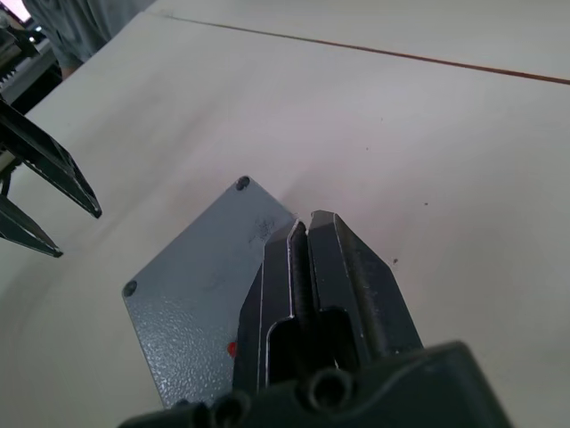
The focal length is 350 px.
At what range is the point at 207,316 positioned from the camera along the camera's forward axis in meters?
0.113

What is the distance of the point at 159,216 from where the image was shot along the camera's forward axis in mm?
247

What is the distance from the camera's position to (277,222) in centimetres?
12.6

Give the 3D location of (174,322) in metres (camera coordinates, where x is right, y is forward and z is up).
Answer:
(-0.037, 0.117, -0.037)

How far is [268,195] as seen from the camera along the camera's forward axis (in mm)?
135

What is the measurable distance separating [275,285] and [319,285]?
10 millimetres

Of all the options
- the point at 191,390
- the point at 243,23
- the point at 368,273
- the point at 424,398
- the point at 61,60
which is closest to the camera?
the point at 424,398

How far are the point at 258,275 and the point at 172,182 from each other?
0.200 meters

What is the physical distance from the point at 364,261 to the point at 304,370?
0.024m

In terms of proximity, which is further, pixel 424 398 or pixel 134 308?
pixel 134 308

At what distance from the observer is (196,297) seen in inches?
4.73

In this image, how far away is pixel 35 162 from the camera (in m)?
0.177

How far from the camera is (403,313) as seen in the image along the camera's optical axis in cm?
6.3

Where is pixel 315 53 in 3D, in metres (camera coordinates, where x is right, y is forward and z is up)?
(0.025, 0.285, 0.127)

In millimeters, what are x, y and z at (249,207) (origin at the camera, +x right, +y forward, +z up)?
(-13, 135, 1)

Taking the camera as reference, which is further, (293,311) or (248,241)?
(248,241)

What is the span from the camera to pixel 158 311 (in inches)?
4.82

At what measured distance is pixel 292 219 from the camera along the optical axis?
124 mm

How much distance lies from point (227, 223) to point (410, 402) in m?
0.098

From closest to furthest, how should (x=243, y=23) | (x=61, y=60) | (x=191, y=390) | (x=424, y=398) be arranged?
(x=424, y=398) < (x=191, y=390) < (x=243, y=23) < (x=61, y=60)

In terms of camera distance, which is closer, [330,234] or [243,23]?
[330,234]
